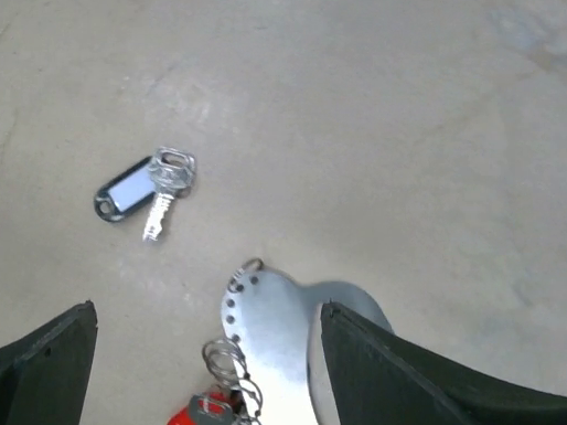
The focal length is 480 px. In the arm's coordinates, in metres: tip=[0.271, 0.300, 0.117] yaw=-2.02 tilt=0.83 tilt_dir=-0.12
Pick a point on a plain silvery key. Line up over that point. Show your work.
Plain silvery key: pixel (172, 167)
Where the gripper would land: (277, 261)
Gap right in the picture ≈ -0.056 m
Gap up in the picture ≈ 0.050 m
Picture right, in the arm's axes = (cos(yaw), sin(yaw)) = (cos(-2.02), sin(-2.02)) = (-0.434, -0.901)
Picture up, in the arm's axes = (-sin(yaw), cos(yaw)) = (0.901, -0.434)
Move = gap right × picture right + gap up × picture up = -0.056 × (-0.434, -0.901) + 0.050 × (0.901, -0.434) = (0.069, 0.029) m
Target = tip + move = (0.271, 0.300) + (0.069, 0.029) = (0.340, 0.329) m
Distance to move = √(0.069² + 0.029²) = 0.075 m
Lined up before moving (within 0.02 m)? 0.075 ≥ 0.02, so no
